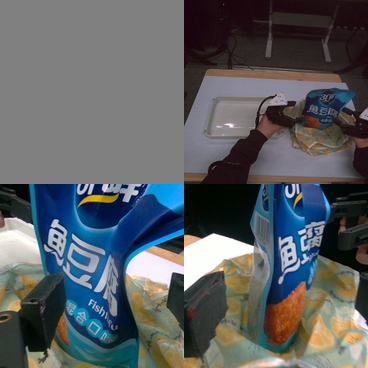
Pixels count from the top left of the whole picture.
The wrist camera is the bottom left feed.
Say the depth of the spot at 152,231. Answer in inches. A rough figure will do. Approximately 3 inches
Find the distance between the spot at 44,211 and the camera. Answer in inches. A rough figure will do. Approximately 7 inches
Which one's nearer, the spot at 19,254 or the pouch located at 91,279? The pouch located at 91,279
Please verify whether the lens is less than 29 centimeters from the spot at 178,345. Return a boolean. True
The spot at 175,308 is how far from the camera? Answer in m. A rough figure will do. Approximately 0.09 meters
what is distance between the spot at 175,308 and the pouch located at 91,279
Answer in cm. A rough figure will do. Approximately 7 centimeters
